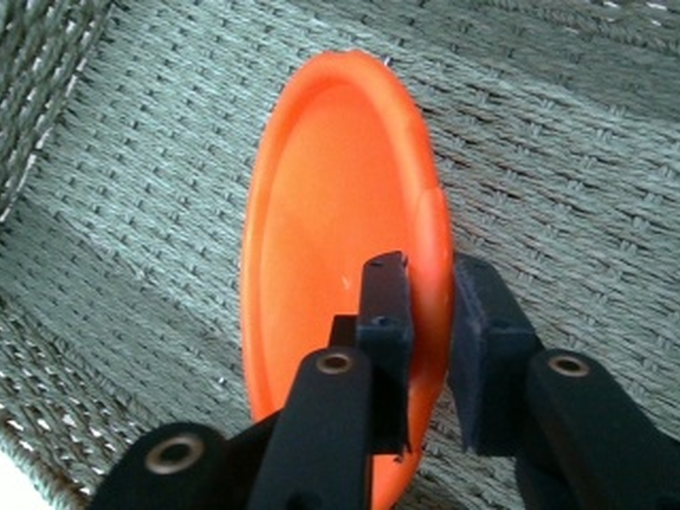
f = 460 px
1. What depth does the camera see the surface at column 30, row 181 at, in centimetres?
Approximately 30.1 cm.
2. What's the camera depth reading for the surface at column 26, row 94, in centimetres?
Approximately 27.6 cm.
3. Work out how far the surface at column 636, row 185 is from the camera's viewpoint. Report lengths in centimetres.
Approximately 16.7 cm.
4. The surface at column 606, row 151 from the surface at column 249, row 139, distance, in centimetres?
Approximately 16.7 cm.
